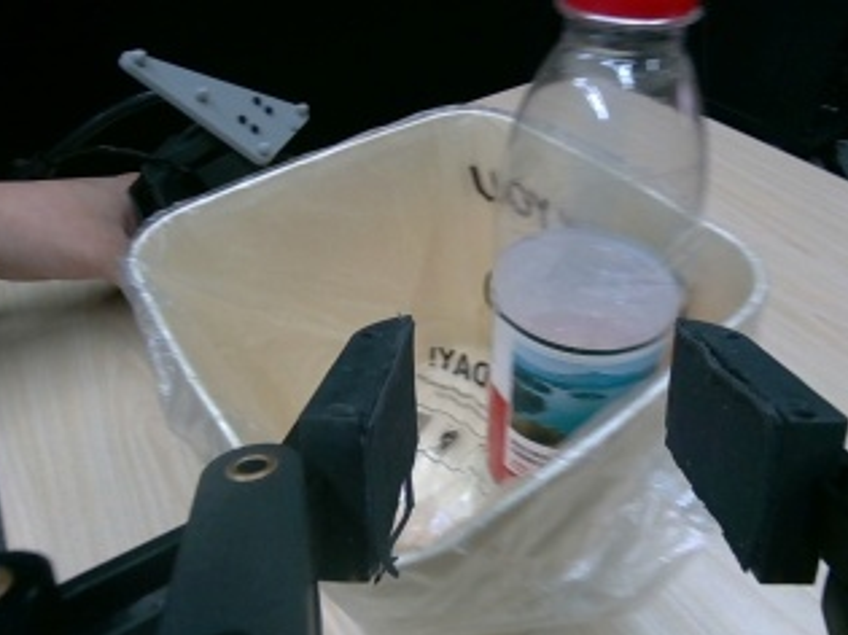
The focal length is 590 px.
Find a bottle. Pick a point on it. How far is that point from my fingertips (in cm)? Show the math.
Where the fingertips would meet: at (537, 356), depth ~ 11.2 cm
Bottle: at (601, 181), depth ~ 14.4 cm
Ahead = object depth - fingertip depth = 14.4 - 11.2 = 3.2 cm
Right of the fingertips ~ 1.8 cm
Down from the fingertips ~ -4.1 cm
Straight-line distance = sqrt(ahead**2 + right**2 + down**2) = sqrt(3.2**2 + 1.8**2 + (-4.1)**2) = 5.5 cm
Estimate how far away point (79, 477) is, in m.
0.29
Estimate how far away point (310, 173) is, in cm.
22.6
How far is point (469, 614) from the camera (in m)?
0.15
